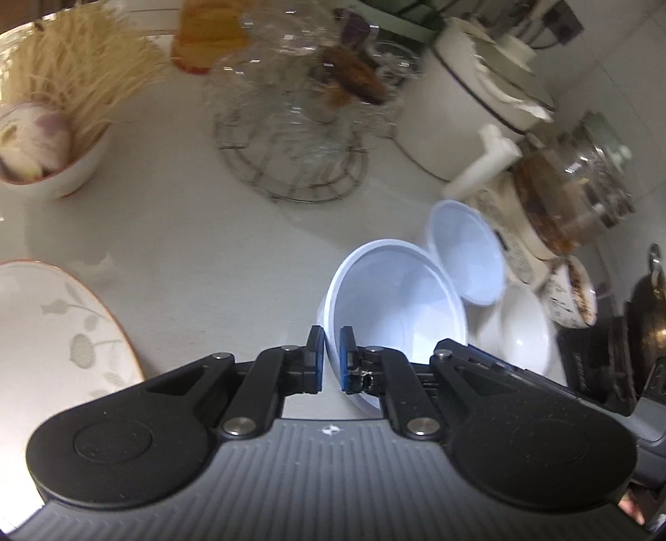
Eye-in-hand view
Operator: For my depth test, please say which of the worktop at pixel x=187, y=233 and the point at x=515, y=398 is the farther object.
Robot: the worktop at pixel x=187, y=233
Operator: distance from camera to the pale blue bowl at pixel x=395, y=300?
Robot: 218 mm
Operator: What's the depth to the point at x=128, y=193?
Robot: 222 mm
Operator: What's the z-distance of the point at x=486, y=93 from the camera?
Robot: 273 mm
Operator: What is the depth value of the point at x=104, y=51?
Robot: 146 mm
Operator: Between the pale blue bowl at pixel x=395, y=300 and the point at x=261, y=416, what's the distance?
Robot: 165 mm
